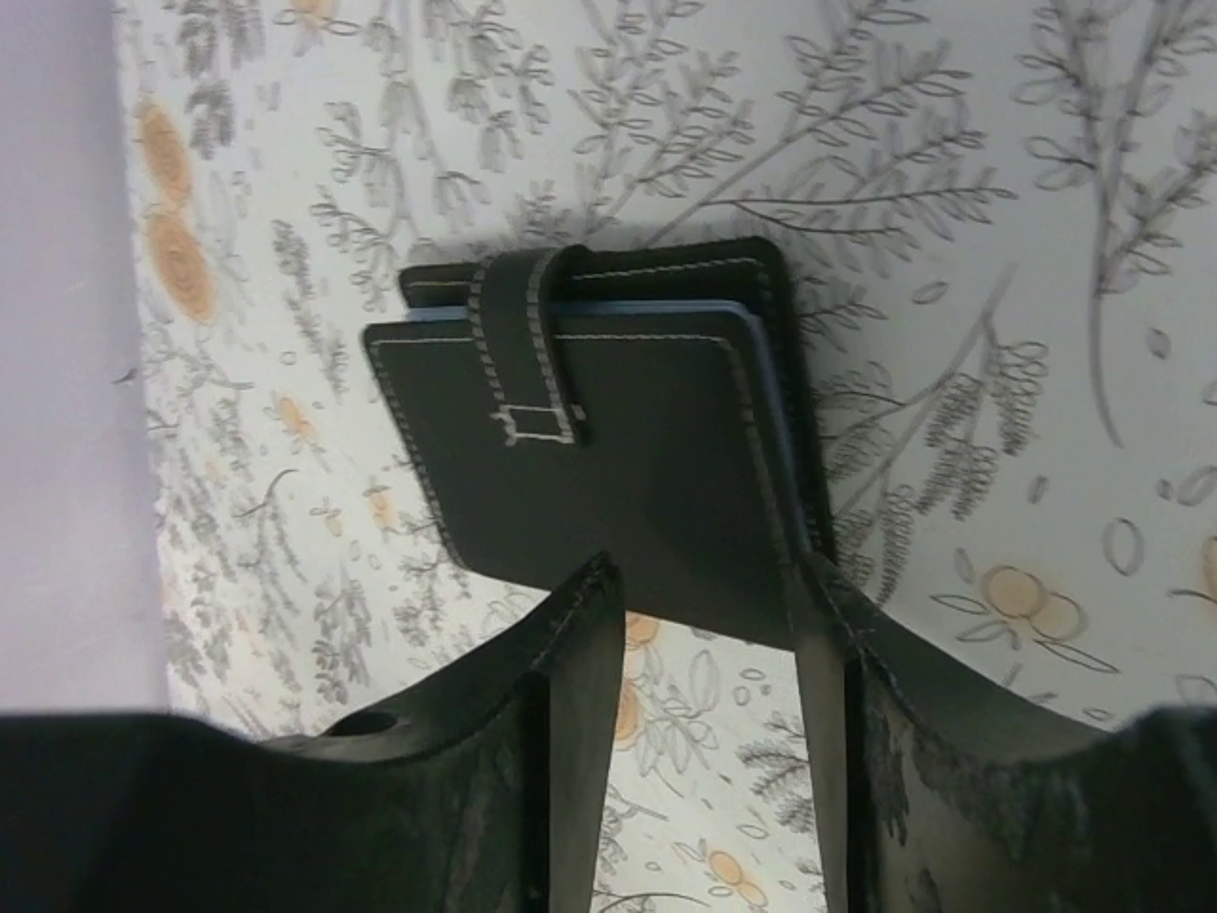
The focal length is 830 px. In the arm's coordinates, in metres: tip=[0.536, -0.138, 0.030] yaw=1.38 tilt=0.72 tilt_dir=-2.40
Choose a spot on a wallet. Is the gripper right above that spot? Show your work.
Wallet: pixel (592, 375)
Going straight down, the gripper lands at: (738, 544)
Error right in the image ≈ -0.029 m
Error up in the image ≈ 0.030 m
Image right, in the arm's axes = (cos(yaw), sin(yaw)) = (cos(1.38), sin(1.38)) = (0.190, 0.982)
Image up, in the arm's axes = (-sin(yaw), cos(yaw)) = (-0.982, 0.190)
Move = error right * image right + error up * image up = -0.029 * (0.190, 0.982) + 0.030 * (-0.982, 0.190) = (-0.035, -0.023) m
New position = tip + move = (0.536, -0.138) + (-0.035, -0.023) = (0.501, -0.161) m
Distance to move = sqrt((-0.035)^2 + (-0.023)^2) = 0.042 m
Lined up (within 0.02 m)? 0.042 >= 0.02, so no
